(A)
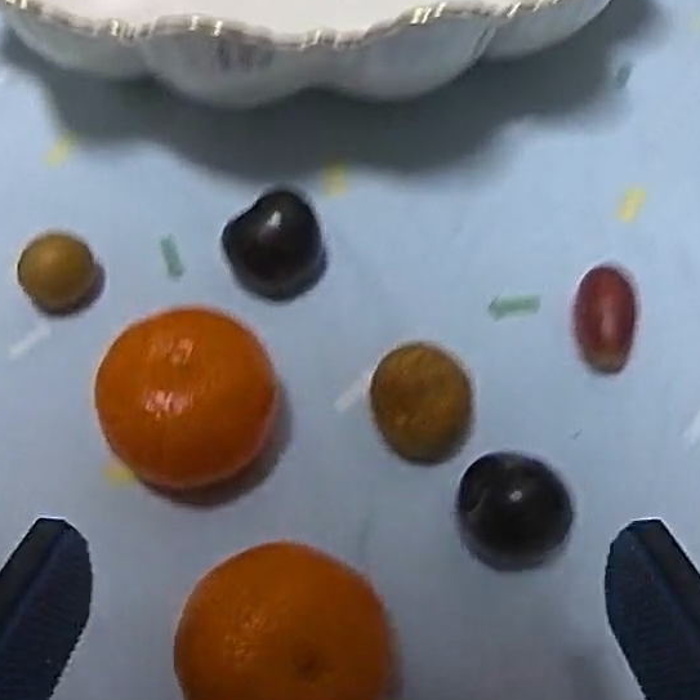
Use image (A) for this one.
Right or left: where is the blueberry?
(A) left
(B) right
B
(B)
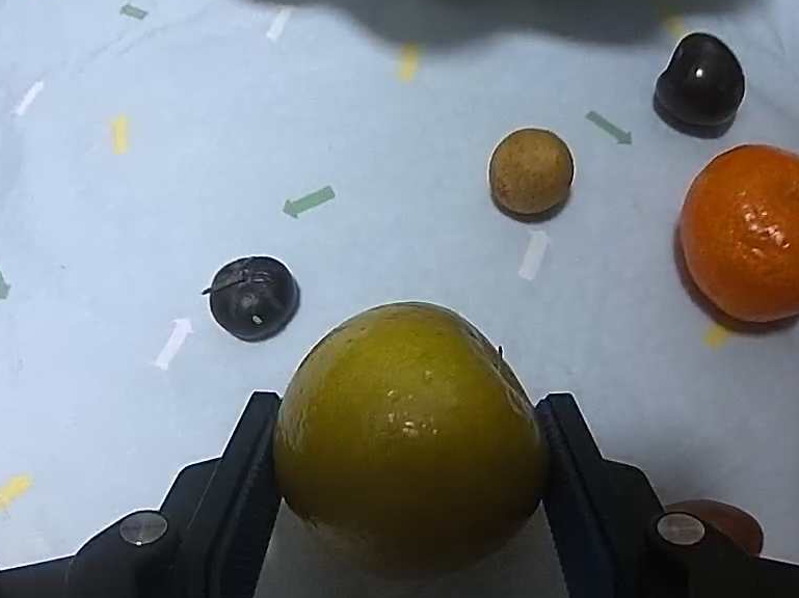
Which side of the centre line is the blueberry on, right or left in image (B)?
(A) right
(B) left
B
